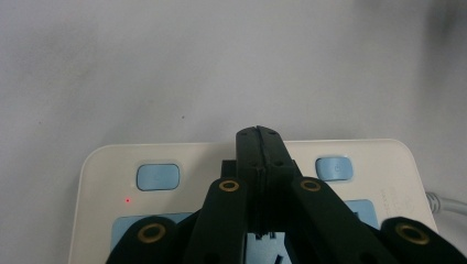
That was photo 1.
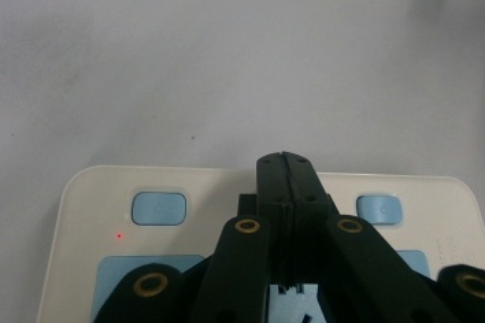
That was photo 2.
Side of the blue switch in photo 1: right.
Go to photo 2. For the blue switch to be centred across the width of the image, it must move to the left.
